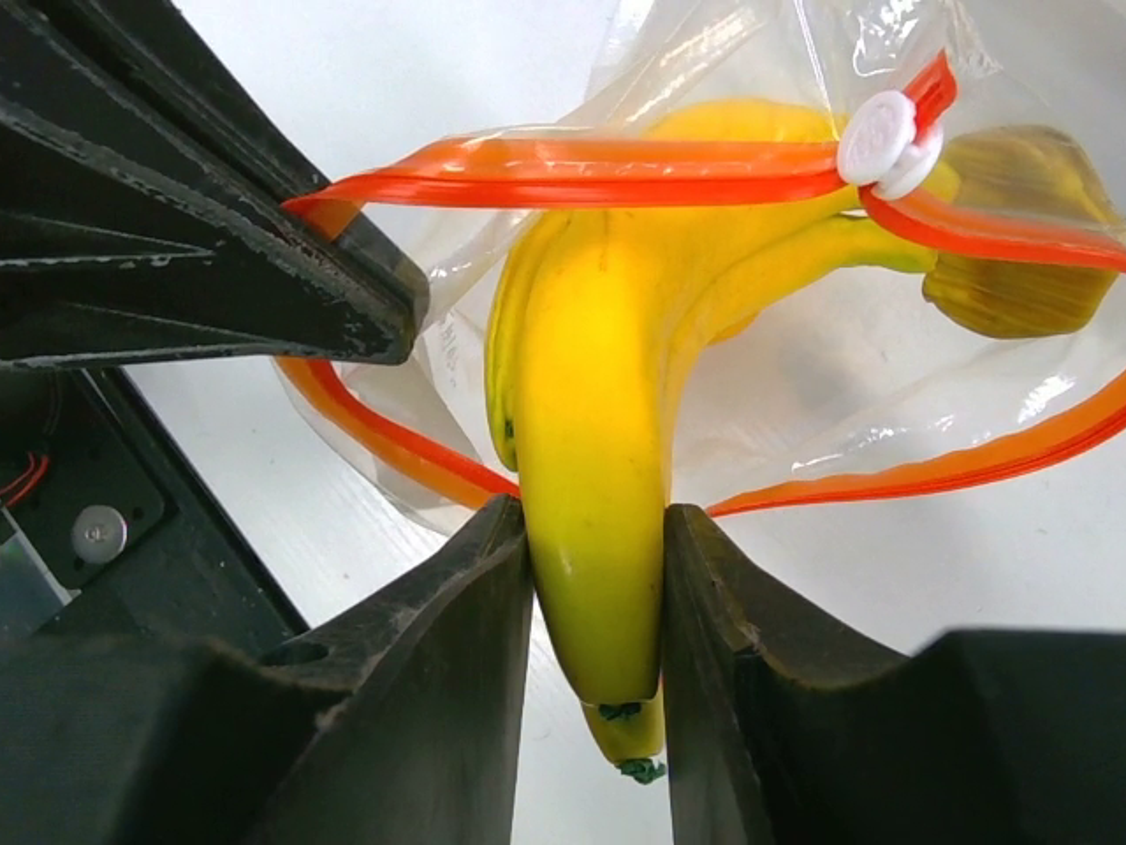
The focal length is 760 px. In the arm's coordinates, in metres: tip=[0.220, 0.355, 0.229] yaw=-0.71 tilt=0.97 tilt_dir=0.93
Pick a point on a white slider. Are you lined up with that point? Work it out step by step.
White slider: pixel (880, 138)
Spot straight below the gripper: (595, 512)
Error right in the image ≈ 0.049 m
Error up in the image ≈ 0.062 m
Image right, in the arm's axes = (cos(yaw), sin(yaw)) = (cos(-0.71), sin(-0.71)) = (0.758, -0.652)
Image up, in the arm's axes = (-sin(yaw), cos(yaw)) = (0.652, 0.758)
Move = error right × image right + error up × image up = 0.049 × (0.758, -0.652) + 0.062 × (0.652, 0.758) = (0.078, 0.015) m
Target = tip + move = (0.220, 0.355) + (0.078, 0.015) = (0.298, 0.370) m
Length of the move = √(0.078² + 0.015²) = 0.079 m
Lined up (within 0.02 m)? 0.079 ≥ 0.02, so no
